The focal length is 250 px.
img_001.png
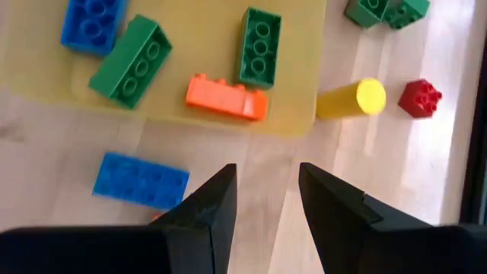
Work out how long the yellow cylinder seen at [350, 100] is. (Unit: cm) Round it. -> 6cm
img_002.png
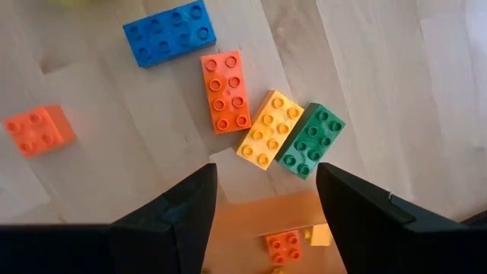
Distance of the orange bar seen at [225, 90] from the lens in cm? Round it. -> 20cm
